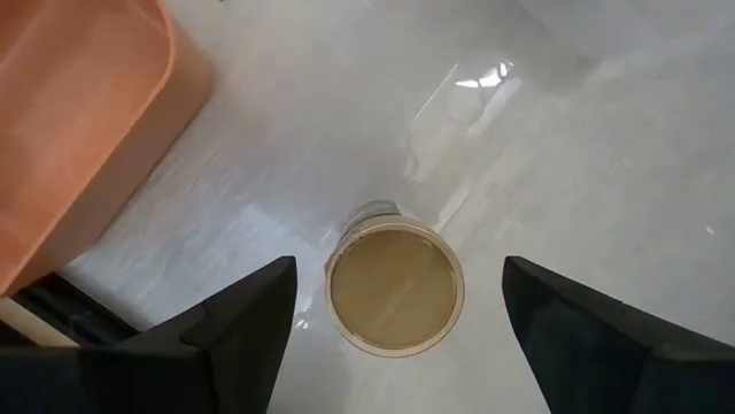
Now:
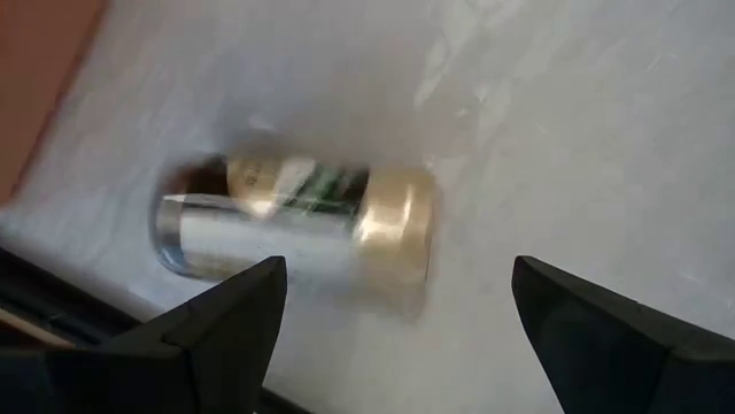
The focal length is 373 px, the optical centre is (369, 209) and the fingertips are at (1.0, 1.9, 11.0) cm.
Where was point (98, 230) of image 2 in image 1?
[152, 272]
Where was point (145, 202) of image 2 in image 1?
[196, 249]
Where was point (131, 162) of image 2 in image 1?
[192, 218]
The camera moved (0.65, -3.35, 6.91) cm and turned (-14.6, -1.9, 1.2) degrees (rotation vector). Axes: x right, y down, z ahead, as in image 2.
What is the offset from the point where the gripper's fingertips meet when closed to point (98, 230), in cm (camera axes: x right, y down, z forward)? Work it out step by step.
In image 1: (152, 272)
Lens distortion: small
Corrected for the turn = (152, 272) rotated by (14.6, 1.9, -1.2) degrees = (171, 180)
Parallax in x = 171 − 98 = 73 px
Pixels from centre = 171 − 369 = -198 px
Depth = (focal length × move right − pixels from centre × move ahead) / parallax = (373 × 0.65 − (-198) × 6.91) / 73 = (242.45 − (-1368.18)) / 73 = 1610.63 / 73 = 22.1 cm
Right of the camera ≈ -16.3 cm
Down from the camera ≈ 1.2 cm
Offset = (right, down, depth) − fingertips = (-16.3, 1.2, 22.1) − (1.0, 1.9, 11.0) = (-17.3, -0.7, 11.1) cm
Would the fingertips close on that exact spot? no
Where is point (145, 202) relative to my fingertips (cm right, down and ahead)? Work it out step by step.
In image 1: (196, 249)
Lens distortion: small
Corrected for the turn = (196, 249) rotated by (14.6, 1.9, -1.2) degrees = (210, 157)
Parallax in x = 210 − 145 = 65 px
Pixels from centre = 210 − 369 = -159 px
Depth = (focal length × move right − pixels from centre × move ahead) / parallax = (373 × 0.65 − (-159) × 6.91) / 65 = (242.45 − (-1098.69)) / 65 = 1341.14 / 65 = 20.6 cm
Right of the camera = (x − centre x) × depth / focal length = (145 − 369) × 20.6 / 373 = -12.4 cm
Down from the camera = (y − centre y) × depth / focal length = (202 − 209) × 20.6 / 373 = -0.4 cm
Offset = (right, down, depth) − fingertips = (-12.4, -0.4, 20.6) − (1.0, 1.9, 11.0) = (-13.4, -2.3, 9.6) cm
Would the fingertips close on that exact spot? no
